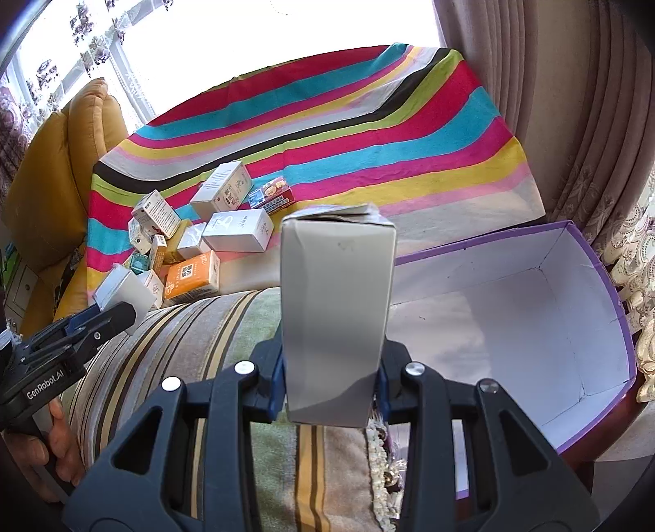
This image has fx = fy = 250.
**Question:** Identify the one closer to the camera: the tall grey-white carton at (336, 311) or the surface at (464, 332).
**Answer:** The tall grey-white carton at (336, 311).

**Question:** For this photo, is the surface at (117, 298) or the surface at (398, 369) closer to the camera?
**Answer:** The surface at (398, 369).

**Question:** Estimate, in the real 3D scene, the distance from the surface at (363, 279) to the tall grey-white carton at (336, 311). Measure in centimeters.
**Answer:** About 1.4 centimeters.

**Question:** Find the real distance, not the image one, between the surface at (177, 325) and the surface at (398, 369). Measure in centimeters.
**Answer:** About 19.1 centimeters.

